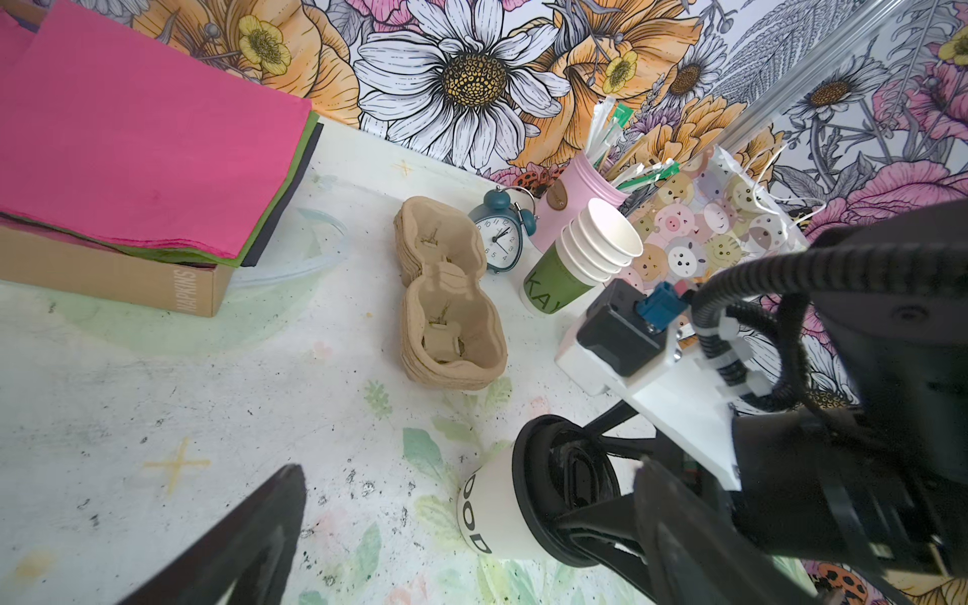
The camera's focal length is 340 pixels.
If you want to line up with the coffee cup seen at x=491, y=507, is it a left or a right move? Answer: right
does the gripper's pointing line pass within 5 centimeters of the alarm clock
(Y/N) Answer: N
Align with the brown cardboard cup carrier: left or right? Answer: left
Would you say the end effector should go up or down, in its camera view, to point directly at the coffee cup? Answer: down
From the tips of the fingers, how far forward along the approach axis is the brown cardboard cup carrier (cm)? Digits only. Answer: 25.6
